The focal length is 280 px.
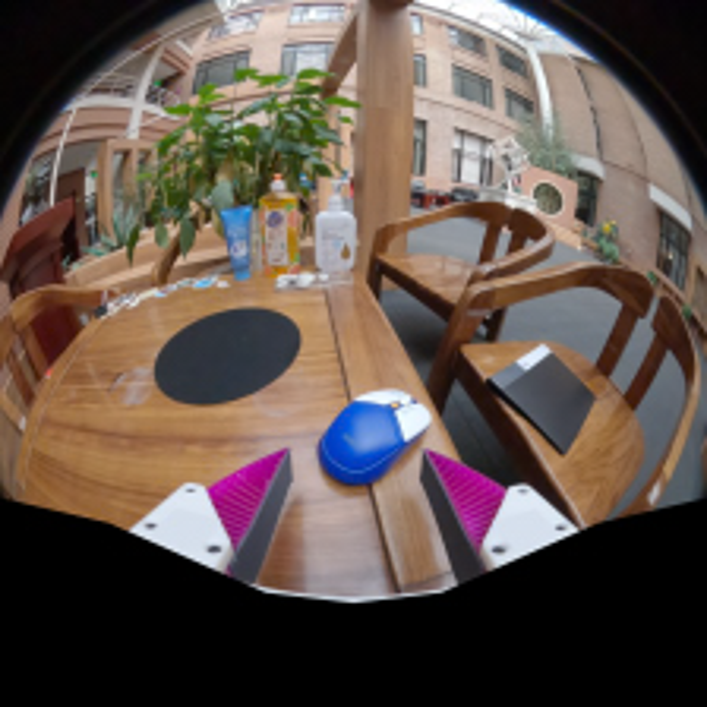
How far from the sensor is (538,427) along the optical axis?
0.428 metres

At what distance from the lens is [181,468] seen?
0.652ft

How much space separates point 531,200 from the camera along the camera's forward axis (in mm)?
4253

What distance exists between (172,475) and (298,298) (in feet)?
1.162

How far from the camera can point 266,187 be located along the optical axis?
0.805 m

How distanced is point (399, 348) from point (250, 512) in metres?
0.290

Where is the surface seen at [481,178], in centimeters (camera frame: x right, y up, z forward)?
(330.6, 452.8, 551.9)

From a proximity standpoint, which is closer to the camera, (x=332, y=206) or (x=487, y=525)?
(x=487, y=525)

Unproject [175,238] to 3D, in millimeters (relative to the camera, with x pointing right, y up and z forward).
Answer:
(-746, 478, 897)

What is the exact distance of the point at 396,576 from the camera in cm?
13.9

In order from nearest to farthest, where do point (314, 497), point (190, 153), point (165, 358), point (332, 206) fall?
point (314, 497) → point (165, 358) → point (332, 206) → point (190, 153)

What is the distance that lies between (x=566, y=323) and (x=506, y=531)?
2.384m

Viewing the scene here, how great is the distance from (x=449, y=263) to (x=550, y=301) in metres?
1.609

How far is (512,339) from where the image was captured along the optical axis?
1.483m

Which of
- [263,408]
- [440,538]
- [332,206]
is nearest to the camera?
[440,538]

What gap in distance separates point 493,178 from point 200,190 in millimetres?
7291

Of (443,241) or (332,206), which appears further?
(443,241)

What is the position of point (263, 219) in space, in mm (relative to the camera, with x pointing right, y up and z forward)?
(-179, 265, 483)

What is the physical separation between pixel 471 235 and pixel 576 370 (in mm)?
3776

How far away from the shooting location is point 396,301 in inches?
69.13

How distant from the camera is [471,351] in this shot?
0.629 meters

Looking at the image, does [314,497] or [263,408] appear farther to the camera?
[263,408]

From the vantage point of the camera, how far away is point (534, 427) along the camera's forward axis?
0.435 metres
